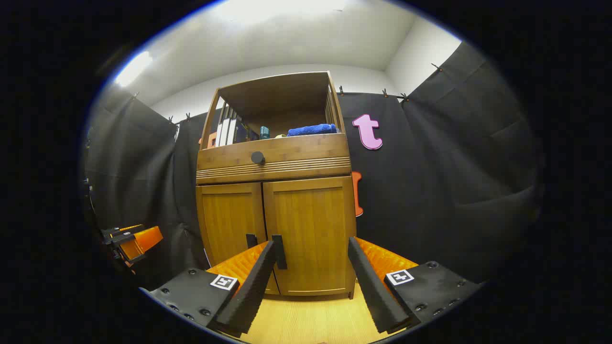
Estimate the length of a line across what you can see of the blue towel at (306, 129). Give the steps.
Real size: about 17.7 cm
Edge pixels: (288, 131), (335, 128)
Size in pixels = sqrt((335 - 288)^2 + (131 - 128)^2) = 47 px
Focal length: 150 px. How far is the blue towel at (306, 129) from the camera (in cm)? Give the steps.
Distance = focal length * real size / size in pixels = 150 * 17.7 / 47 = 56.5 cm
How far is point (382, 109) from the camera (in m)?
1.014
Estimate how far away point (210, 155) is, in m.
0.499
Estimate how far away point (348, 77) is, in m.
1.891
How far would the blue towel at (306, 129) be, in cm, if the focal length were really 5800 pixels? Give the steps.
Distance = focal length * real size / size in pixels = 5800 * 17.7 / 47 = 2184.3 cm
